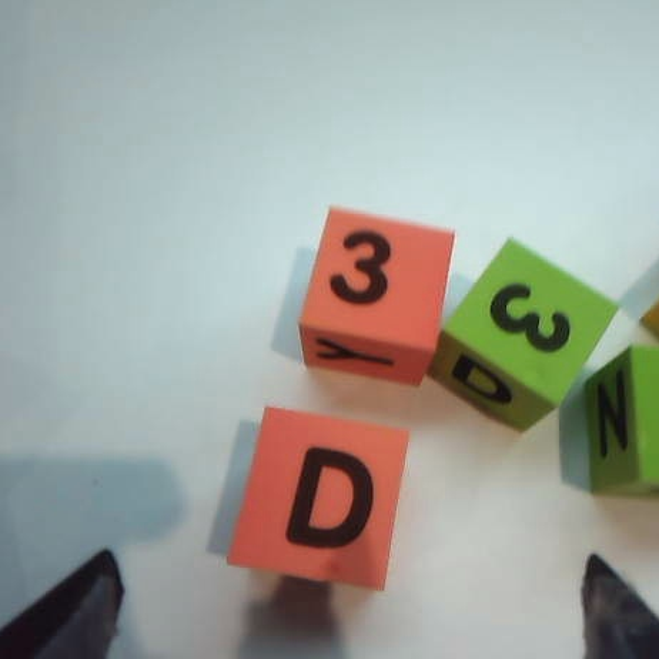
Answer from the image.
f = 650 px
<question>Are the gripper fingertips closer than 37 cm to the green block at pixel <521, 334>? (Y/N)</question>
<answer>Y.</answer>
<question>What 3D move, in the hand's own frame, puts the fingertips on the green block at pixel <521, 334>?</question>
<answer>Right: 4.8 cm, then down: 4.1 cm, then forward: 14.1 cm.</answer>
